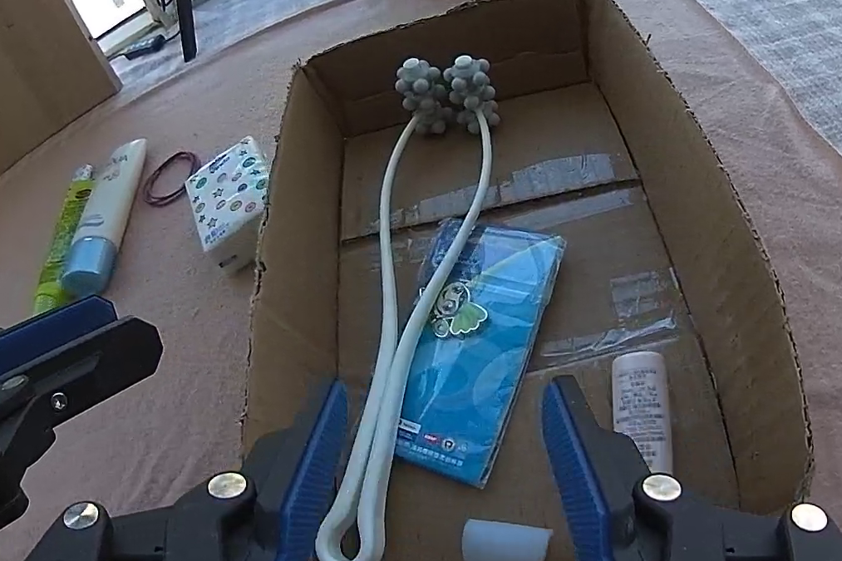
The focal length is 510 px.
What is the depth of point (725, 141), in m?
0.241
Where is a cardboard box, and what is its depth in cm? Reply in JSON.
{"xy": [603, 157], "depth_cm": 24.7}
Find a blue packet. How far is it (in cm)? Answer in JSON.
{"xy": [474, 348], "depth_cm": 20.3}
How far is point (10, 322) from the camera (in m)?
0.327
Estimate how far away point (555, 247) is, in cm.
21.5
